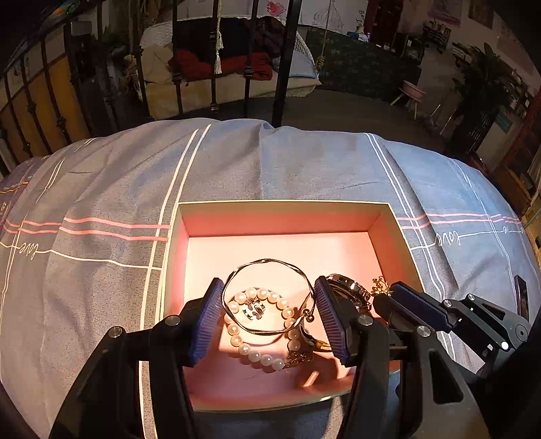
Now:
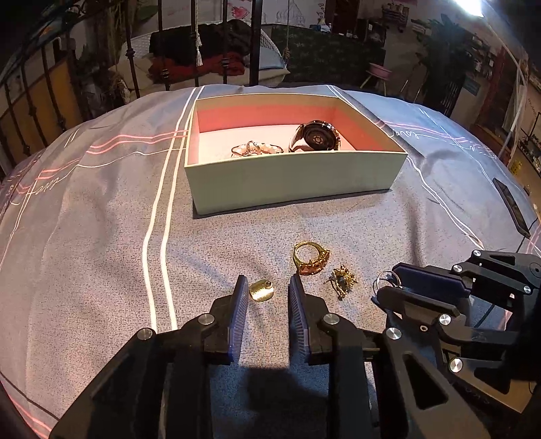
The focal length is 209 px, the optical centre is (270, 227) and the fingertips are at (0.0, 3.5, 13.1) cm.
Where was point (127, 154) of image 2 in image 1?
[100, 258]
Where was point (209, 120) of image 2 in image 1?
[200, 225]
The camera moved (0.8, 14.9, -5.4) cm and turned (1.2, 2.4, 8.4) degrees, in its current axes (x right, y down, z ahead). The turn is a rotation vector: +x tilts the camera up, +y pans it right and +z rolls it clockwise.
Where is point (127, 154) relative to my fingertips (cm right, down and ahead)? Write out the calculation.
Match in image 1: (100, 258)
Lens distortion: too large to triangulate
Depth by eye ~ 20.1 cm
Right of the camera ~ -17.7 cm
Down from the camera ~ -9.1 cm
From the fingertips = (right, down, depth) - fingertips = (-17.7, -9.1, 20.1) - (0.0, 3.5, 13.1) = (-17.7, -12.6, 7.0) cm
Would closing now pinch that exact spot? no
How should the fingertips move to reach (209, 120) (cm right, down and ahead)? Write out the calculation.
Match in image 1: (200, 225)
Lens distortion: too large to triangulate
Depth by eye ~ 23.1 cm
Right of the camera ~ -7.7 cm
Down from the camera ~ -13.7 cm
From the fingertips = (right, down, depth) - fingertips = (-7.7, -13.7, 23.1) - (0.0, 3.5, 13.1) = (-7.7, -17.2, 10.0) cm
Would closing now pinch that exact spot? no
